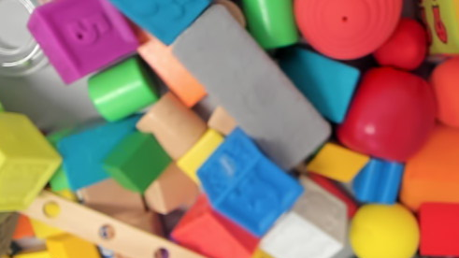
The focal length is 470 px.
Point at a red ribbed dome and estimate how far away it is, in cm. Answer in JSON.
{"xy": [348, 2], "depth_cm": 32.3}
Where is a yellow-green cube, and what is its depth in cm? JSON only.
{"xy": [0, 159], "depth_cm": 32.4}
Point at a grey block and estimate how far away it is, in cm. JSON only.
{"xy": [248, 84], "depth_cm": 34.4}
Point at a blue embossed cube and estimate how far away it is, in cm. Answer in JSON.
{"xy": [248, 182], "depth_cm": 34.0}
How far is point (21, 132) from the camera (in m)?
0.36
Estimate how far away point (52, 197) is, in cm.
39.4
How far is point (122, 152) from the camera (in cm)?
38.5
